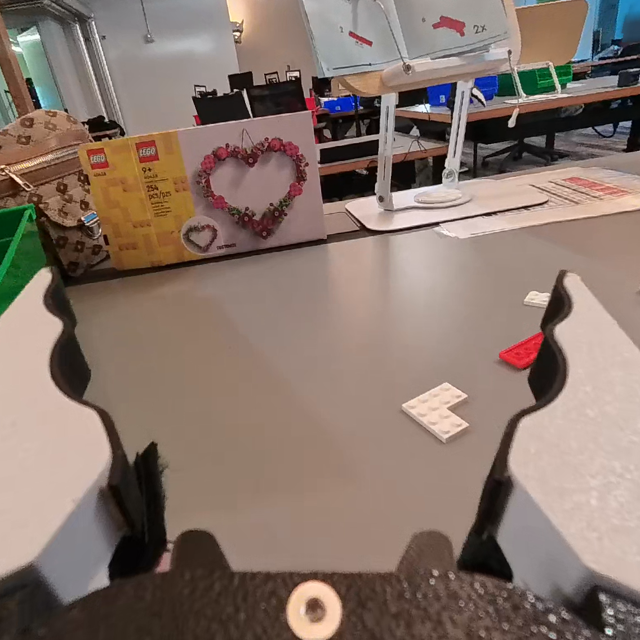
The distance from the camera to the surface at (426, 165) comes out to 2444 mm.
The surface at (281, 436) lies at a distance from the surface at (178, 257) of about 328 mm.
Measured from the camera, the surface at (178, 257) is 507 mm away.
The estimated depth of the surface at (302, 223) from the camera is 512 mm.
